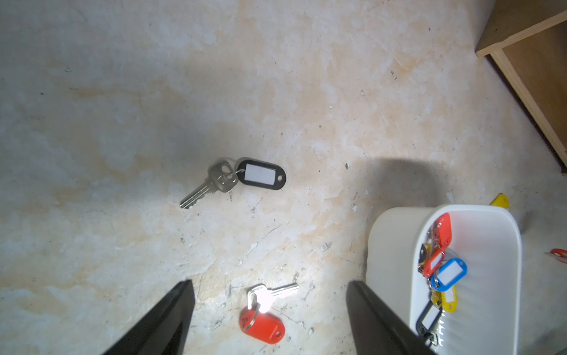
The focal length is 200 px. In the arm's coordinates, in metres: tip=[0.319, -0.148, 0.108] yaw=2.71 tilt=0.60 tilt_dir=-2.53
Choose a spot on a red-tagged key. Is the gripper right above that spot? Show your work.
Red-tagged key: at (266, 329)
Spot straight below the gripper: (244, 239)
Gap right in the picture ≈ 0.021 m
Gap up in the picture ≈ -0.081 m
Picture right, in the arm's axes = (cos(yaw), sin(yaw)) = (cos(2.71), sin(2.71)) = (-0.908, 0.418)
Picture up, in the arm's axes = (-sin(yaw), cos(yaw)) = (-0.418, -0.908)
Move = gap right · picture right + gap up · picture up = 0.021 · (-0.908, 0.418) + (-0.081) · (-0.418, -0.908) = (0.015, 0.082) m
New position = tip + move = (0.319, -0.148) + (0.015, 0.082) = (0.334, -0.066) m
Length of the move = √(0.015² + 0.082²) = 0.083 m
Lined up (within 0.02 m)? 0.083 ≥ 0.02, so no
